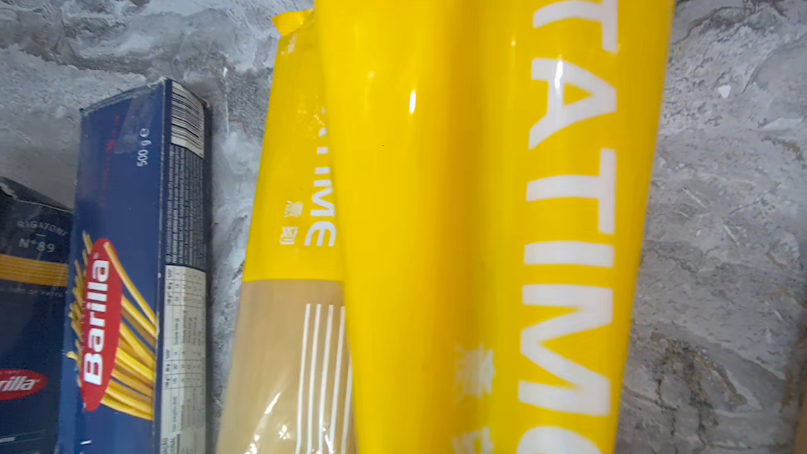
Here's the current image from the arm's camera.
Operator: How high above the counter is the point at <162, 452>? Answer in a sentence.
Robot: It's 2.9 cm up.
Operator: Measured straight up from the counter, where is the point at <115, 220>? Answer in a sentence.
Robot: Its height is 4.1 cm.
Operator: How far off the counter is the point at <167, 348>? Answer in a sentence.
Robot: Its height is 2.9 cm.
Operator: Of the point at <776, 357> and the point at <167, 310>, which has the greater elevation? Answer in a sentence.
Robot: It's the point at <167, 310>.
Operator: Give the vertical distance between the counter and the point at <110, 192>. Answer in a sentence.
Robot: It's 4.1 cm up.
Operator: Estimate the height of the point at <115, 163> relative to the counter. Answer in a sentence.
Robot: It's 4.0 cm up.
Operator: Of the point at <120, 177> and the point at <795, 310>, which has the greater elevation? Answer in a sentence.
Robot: It's the point at <120, 177>.
